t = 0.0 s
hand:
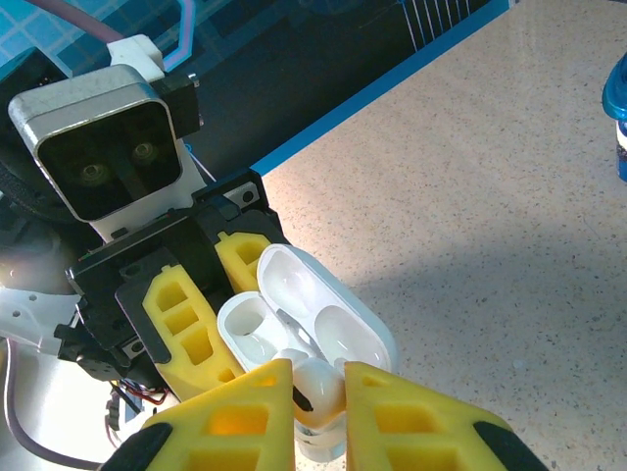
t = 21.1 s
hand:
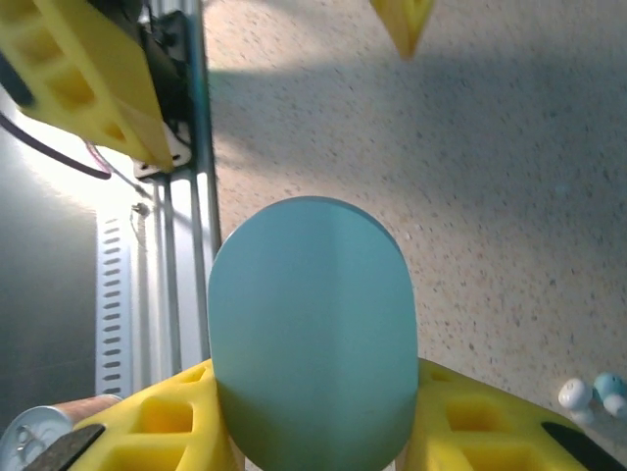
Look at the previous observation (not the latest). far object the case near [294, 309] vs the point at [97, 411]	The point at [97, 411]
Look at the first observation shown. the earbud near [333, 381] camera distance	0.090 meters
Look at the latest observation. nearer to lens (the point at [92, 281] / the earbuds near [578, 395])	The earbuds near [578, 395]
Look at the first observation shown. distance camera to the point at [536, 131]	0.447 meters
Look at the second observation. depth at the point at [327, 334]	0.071 meters
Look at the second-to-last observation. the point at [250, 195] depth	0.195 meters
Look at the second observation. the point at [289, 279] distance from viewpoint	0.071 meters
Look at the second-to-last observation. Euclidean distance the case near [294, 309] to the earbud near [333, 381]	0.038 meters
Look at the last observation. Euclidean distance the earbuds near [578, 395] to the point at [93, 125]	0.299 meters
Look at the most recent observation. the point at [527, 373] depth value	0.265 meters
